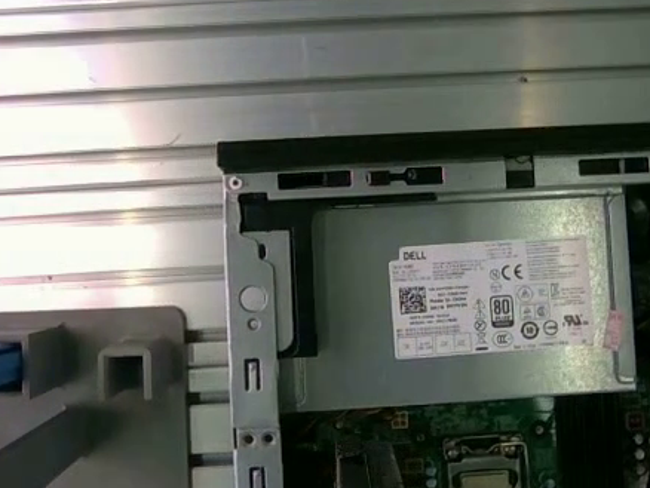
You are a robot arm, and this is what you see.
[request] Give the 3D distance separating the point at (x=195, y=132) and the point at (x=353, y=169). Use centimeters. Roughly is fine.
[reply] Approx. 20 cm
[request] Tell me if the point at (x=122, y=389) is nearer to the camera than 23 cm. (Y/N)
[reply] N
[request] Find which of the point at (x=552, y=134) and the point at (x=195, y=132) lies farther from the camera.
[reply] The point at (x=195, y=132)
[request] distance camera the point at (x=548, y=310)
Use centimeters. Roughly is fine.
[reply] Approx. 22 cm
